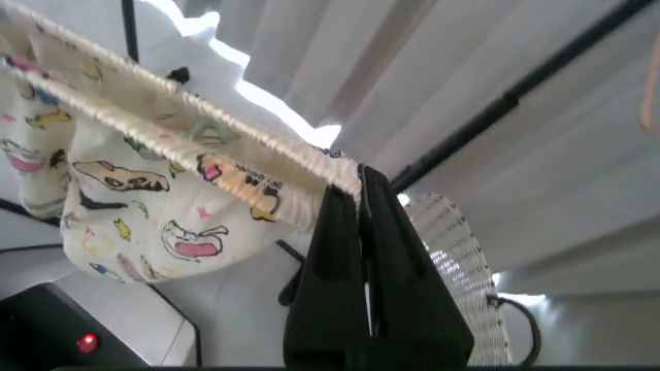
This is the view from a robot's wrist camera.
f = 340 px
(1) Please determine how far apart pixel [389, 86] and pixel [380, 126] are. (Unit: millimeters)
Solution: 161 millimeters
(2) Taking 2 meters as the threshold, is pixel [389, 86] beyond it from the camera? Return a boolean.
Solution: false
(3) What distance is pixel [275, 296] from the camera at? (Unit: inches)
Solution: 36.5 inches
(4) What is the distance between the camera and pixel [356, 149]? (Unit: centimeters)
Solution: 126.8 centimeters
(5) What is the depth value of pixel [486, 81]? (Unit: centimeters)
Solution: 86.9 centimeters
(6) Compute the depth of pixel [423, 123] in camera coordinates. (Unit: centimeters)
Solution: 105.6 centimeters
